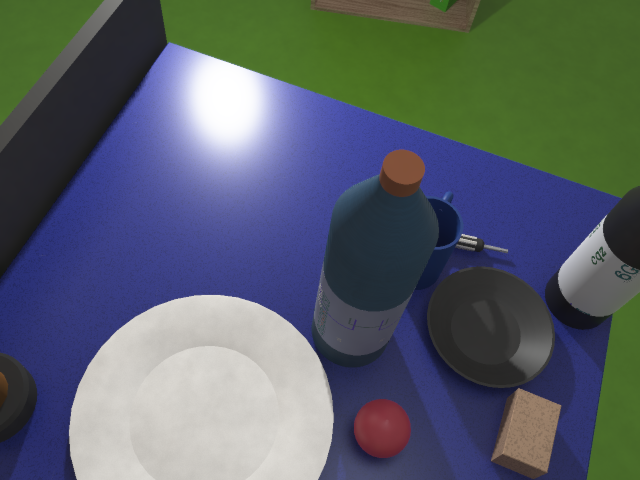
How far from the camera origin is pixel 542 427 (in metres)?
0.65

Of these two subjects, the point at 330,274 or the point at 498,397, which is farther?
the point at 498,397

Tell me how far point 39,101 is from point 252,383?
38.0cm

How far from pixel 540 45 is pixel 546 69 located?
111 millimetres

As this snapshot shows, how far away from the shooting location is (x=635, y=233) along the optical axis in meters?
0.59

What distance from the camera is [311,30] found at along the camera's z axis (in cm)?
217.7

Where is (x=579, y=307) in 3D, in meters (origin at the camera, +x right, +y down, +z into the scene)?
(0.285, 0.074, 0.710)

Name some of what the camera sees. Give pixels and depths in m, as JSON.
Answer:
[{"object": "screwdriver", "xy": [475, 244], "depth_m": 0.774}, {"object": "ball", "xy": [382, 428], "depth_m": 0.618}]

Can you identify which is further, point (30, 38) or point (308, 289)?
point (30, 38)

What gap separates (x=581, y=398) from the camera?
70.7 centimetres

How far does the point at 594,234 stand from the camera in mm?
656

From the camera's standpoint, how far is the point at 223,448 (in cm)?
64.7

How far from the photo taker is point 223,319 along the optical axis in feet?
2.32

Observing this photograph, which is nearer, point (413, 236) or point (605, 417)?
point (413, 236)

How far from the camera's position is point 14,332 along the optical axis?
693 mm

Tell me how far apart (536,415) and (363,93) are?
1.54 meters

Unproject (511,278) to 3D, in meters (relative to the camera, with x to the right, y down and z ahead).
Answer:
(0.222, 0.045, 0.749)

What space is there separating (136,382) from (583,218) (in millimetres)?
576
